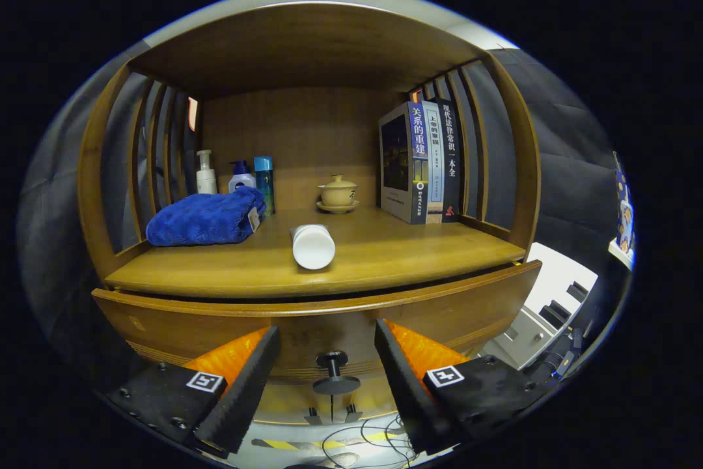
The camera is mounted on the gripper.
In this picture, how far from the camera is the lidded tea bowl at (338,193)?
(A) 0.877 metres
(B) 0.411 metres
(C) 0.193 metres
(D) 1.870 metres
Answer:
(B)
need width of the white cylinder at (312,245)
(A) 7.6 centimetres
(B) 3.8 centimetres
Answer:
(B)
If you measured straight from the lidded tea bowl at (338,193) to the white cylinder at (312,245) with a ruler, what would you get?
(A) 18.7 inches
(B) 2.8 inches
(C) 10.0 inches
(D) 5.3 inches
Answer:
(C)
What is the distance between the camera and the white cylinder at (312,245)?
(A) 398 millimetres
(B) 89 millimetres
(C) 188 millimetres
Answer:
(C)
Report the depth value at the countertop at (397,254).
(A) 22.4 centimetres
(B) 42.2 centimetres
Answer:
(A)
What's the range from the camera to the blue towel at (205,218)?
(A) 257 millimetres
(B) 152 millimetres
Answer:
(A)
